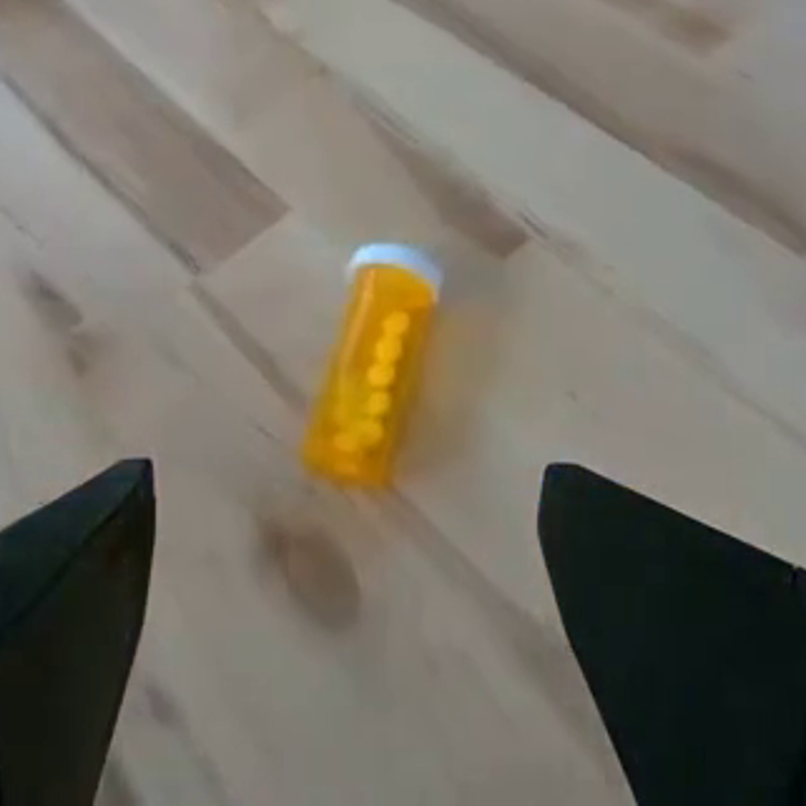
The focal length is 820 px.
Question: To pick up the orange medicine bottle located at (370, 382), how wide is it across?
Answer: 0.024 m

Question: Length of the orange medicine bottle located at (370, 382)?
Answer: 0.065 m

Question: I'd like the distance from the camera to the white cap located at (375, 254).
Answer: 0.222 m

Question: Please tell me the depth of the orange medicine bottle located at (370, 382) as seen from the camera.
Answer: 0.216 m

